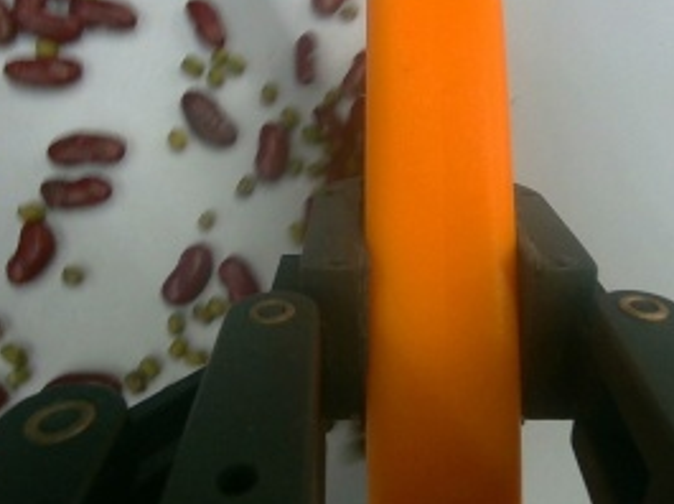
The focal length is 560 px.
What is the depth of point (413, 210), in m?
0.068
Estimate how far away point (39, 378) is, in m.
0.126
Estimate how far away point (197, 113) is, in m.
0.144
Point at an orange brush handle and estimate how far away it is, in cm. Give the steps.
Position in the image: (441, 439)
Edges: (367, 231), (515, 231)
Span in the image = 515 - 367 = 148 px
Real span ~ 1.8 cm
Distance from the camera = focal length * real span / span in the image = 560 * 1.8 / 148 = 6.8 cm
